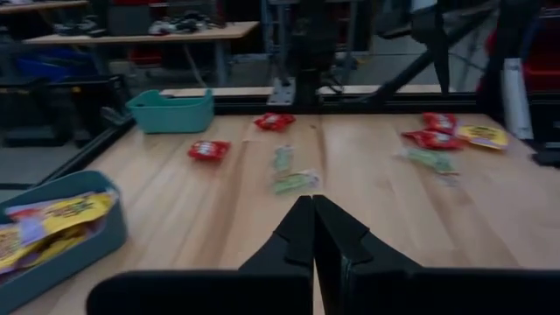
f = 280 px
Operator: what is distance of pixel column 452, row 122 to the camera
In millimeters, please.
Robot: 524 millimeters
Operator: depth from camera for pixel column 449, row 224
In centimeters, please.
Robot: 32 centimeters
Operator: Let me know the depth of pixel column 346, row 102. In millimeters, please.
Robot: 592 millimeters
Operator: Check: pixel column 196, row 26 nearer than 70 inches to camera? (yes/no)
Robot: No
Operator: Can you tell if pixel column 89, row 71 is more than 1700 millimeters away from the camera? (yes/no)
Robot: Yes
